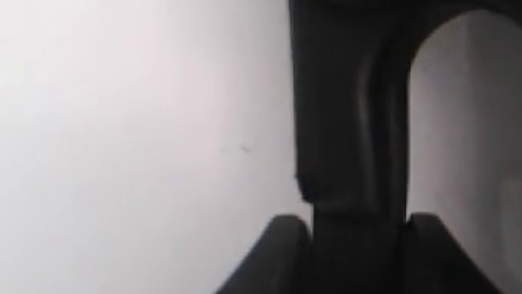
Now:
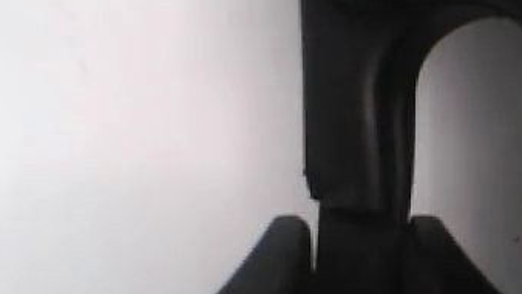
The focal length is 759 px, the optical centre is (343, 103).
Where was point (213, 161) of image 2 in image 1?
[69, 1]
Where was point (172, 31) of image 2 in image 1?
out of view
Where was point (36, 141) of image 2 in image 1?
out of view
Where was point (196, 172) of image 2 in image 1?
[53, 12]
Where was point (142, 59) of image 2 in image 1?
out of view
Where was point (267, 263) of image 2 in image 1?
on the gripper
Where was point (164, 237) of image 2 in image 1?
[21, 77]
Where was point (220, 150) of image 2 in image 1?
out of view
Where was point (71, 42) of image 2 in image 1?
out of view
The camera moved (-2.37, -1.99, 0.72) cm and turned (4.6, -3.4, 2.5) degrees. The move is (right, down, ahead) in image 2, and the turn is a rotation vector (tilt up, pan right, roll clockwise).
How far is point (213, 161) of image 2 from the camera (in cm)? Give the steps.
Match in image 1: (69, 1)
Lens distortion: small
Without the rotation = (69, 1) rotated by (-4.6, 3.4, -2.5) degrees = (118, 75)
Disparity in x = 118 - 213 = -95 px
Pixels from centre = 118 - 343 = -225 px
Depth = (focal length × move right - pixels from centre × move ahead) / disparity = (759 × (-2.37) - (-225) × 0.72) / (-95) = (-1798.83 - (-162)) / (-95) = -1636.83 / (-95) = 17.2 cm
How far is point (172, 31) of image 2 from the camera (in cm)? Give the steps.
Match in image 1: out of view, so can't triangulate
Depth ≈ 17.8 cm
